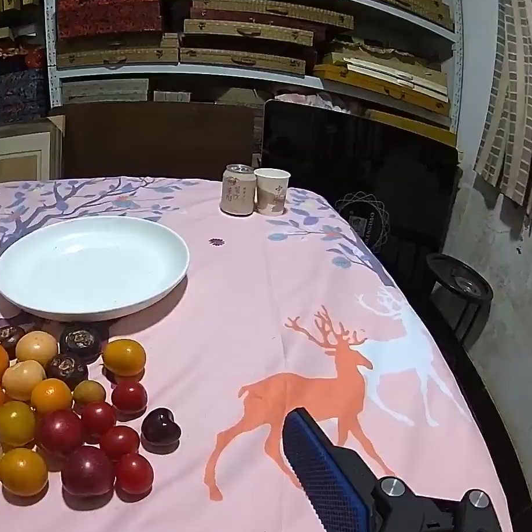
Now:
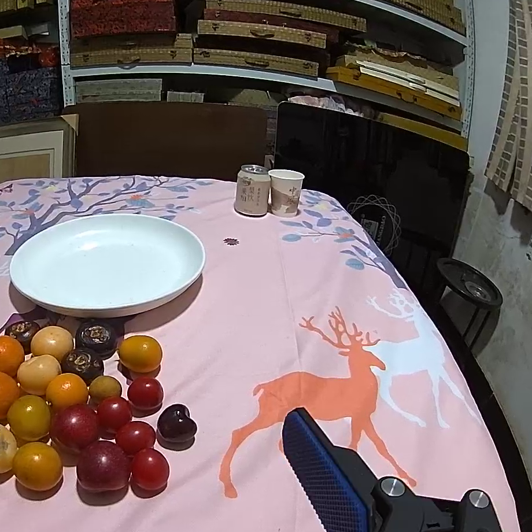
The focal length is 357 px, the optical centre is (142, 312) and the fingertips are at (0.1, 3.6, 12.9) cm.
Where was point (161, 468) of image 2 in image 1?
[145, 472]
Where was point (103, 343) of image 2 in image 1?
[87, 347]
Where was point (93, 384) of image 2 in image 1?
[78, 389]
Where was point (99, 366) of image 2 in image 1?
[83, 371]
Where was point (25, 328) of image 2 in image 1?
[10, 333]
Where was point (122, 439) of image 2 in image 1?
[107, 443]
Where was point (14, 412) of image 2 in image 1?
out of view
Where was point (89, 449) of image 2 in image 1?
[74, 454]
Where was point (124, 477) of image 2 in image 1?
[108, 481]
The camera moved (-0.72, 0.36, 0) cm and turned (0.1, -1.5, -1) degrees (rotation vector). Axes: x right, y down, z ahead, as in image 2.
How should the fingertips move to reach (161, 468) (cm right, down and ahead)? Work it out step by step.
Same point in image 1: (145, 472)
Lens distortion: too large to triangulate
Depth ≈ 23.6 cm
Right of the camera ≈ 1.3 cm
Down from the camera ≈ 11.0 cm
Offset = (right, down, depth) - fingertips = (1.3, 11.0, 23.6) - (0.1, 3.6, 12.9) = (1.2, 7.4, 10.7) cm
If I closed now, would that point be between the fingertips? no
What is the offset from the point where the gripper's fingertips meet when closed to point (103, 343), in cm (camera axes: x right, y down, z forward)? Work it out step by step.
Same point in image 1: (87, 347)
Lens distortion: small
Corrected for the turn = (87, 347) rotated by (-0.1, 1.5, 1) degrees = (96, 347)
Shift in x = 96 - 103 = -7 px, too small to triangulate
Depth ≈ 35.2 cm
Right of the camera = (x - centre x) × depth / focal length = (103 - 142) × 35.2 / 357 = -3.8 cm
Down from the camera = (y - centre y) × depth / focal length = (343 - 312) × 35.2 / 357 = 3.1 cm
Offset = (right, down, depth) - fingertips = (-3.8, 3.1, 35.2) - (0.1, 3.6, 12.9) = (-3.9, -0.5, 22.3) cm
If I closed now, would that point be between the fingertips? no
